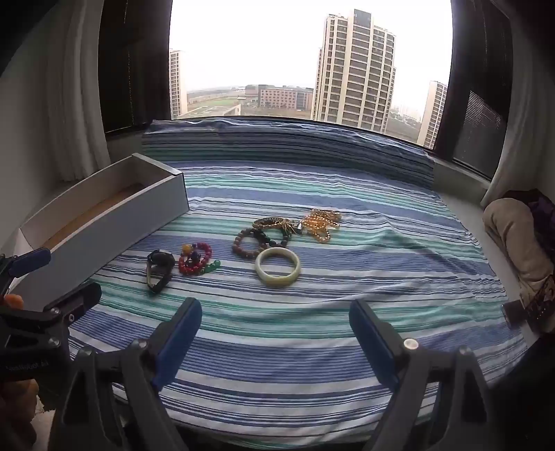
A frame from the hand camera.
Where along the depth axis is the surface at 148,91, counting from the camera (centimetres)?
roughly 65.9 cm
Compare the depth of the surface at 282,144 and the surface at 335,269; which is closer to the camera?
the surface at 335,269
Taking depth into account, what's the distance between the surface at 282,144 and the surface at 272,385 (centimetres)?
roughly 69.7 cm
Compared with the surface at 240,125, is the surface at 351,217 closer to the camera?
yes
For this image, determine the depth of the surface at 272,385. Give it in centimetres.
roughly 21.9 cm
i need the depth for the surface at 211,416
Give it in centimetres.
roughly 18.0 cm
